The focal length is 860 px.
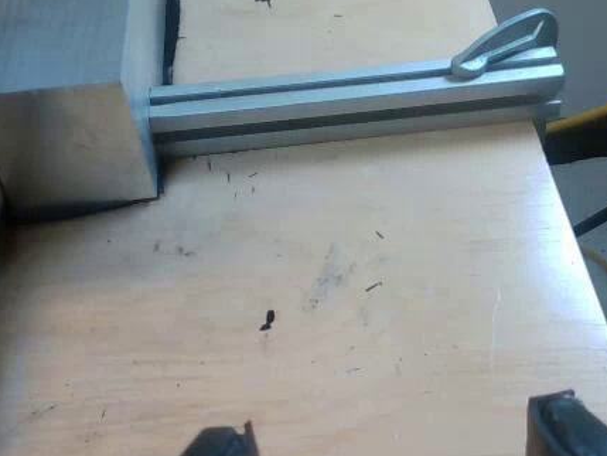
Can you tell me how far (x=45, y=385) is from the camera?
0.411 metres

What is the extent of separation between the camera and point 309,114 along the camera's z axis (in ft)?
1.627

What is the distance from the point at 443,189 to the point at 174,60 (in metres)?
0.216

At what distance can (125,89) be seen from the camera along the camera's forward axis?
0.444 metres

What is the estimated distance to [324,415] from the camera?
38.2 cm

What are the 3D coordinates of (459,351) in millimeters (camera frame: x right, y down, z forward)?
(73, 58, 399)

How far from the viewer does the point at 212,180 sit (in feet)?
1.646

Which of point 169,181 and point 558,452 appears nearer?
point 558,452

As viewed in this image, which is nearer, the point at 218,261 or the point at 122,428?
the point at 122,428

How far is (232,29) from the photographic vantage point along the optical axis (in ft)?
2.006

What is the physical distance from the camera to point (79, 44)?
462mm

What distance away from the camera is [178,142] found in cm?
50.6

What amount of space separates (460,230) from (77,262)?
20.3 cm

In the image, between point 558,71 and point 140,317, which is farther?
point 558,71

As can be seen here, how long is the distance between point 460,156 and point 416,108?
0.038 metres

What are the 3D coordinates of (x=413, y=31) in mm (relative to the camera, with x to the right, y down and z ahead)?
(75, -132, 589)

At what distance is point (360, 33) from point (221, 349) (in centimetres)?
27.1

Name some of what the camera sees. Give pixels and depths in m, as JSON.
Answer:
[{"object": "aluminium rail", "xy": [357, 97], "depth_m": 0.493}]
